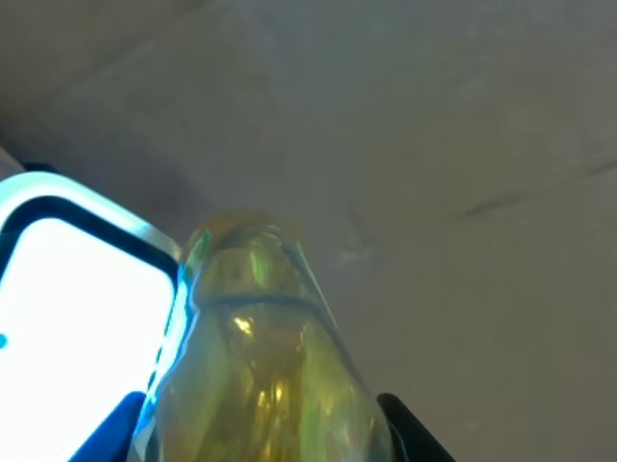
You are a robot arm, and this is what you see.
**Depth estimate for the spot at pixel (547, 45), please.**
It's 7.7in away.

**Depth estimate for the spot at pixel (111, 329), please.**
It's 6.4in away.

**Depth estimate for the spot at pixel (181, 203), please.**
It's 10.5in away.

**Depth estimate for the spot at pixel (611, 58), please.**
It's 7.7in away.

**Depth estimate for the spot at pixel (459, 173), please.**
It's 9.4in away.

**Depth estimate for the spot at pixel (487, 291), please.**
It's 11.3in away.

